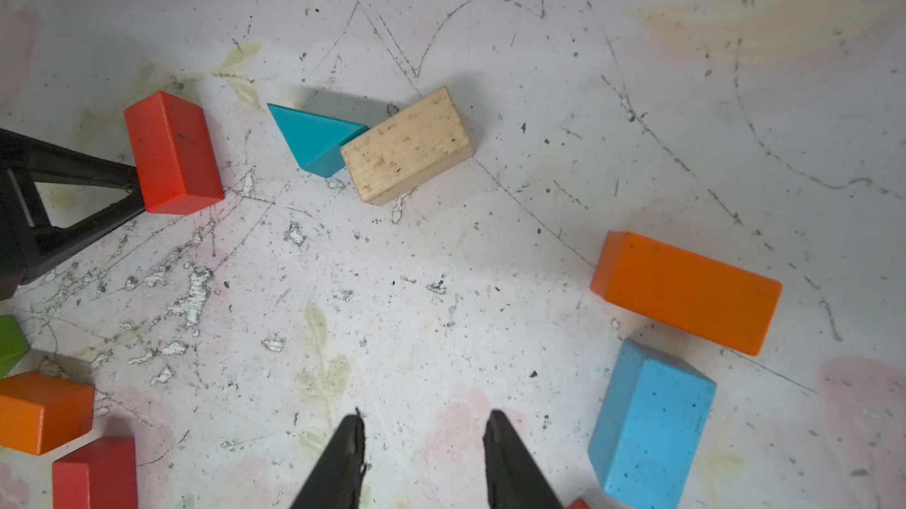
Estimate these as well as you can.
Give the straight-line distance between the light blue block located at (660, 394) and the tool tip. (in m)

Around 0.117 meters to the light blue block located at (660, 394).

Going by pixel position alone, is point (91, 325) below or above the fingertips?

In the shot, point (91, 325) is above the fingertips.

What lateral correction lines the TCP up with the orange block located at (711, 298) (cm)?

From here, 11.7 centimeters right.

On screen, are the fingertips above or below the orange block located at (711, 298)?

The fingertips appear below the orange block located at (711, 298) in the image.

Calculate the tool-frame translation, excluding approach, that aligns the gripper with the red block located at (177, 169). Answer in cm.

The in-plane displacement from the gripper axis to the red block located at (177, 169) amounts to 13.6 centimeters left and 2.3 centimeters up.

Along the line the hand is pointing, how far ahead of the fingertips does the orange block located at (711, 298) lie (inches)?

Around 2.4 inches to go.

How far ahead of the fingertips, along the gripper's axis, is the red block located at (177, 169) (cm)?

About 13.3 centimeters along the axis.

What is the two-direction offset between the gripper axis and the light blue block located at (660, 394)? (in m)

Aligning the claw with the light blue block located at (660, 394) in the gripper frame takes 0.099 meters right and 0.039 meters down.

